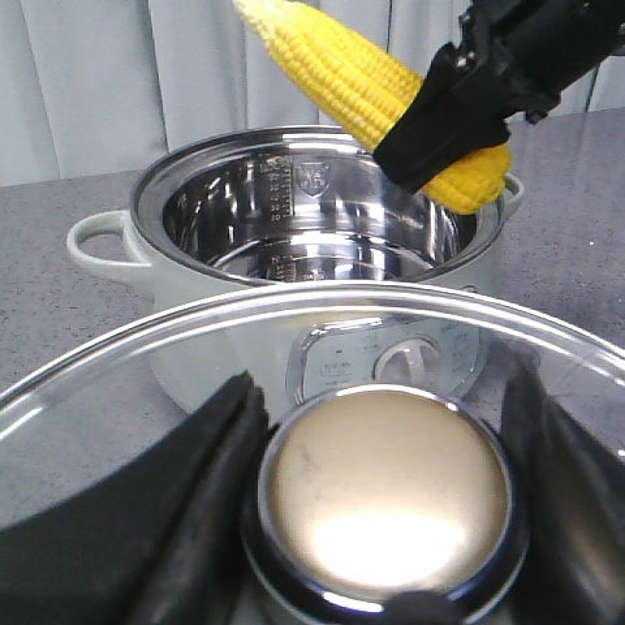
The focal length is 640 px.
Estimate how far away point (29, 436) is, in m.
0.158
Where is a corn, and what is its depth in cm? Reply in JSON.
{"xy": [360, 85], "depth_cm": 34.6}
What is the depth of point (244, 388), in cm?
10.6
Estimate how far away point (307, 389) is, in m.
0.338
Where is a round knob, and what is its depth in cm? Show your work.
Pixel: (409, 361)
Edges: (376, 361), (439, 361)
Span in the image = 439 - 376 = 63 px
Real span ~ 3.5 cm
Depth = focal length * real span / span in the image = 640 * 3.5 / 63 = 35.6 cm
